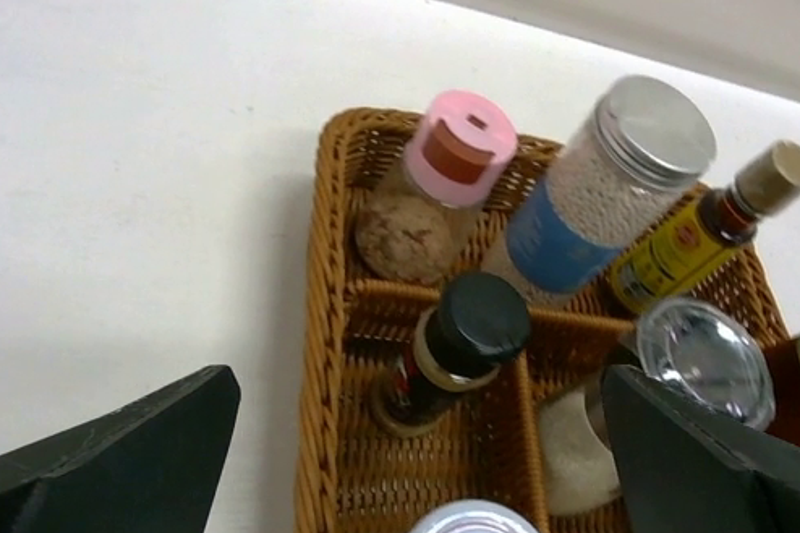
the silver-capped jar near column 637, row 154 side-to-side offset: right by 9.1 cm
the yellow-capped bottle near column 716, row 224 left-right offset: right by 15.3 cm
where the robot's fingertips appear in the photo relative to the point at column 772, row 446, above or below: above
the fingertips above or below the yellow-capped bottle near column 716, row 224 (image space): below
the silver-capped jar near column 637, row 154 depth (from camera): 27.1 cm
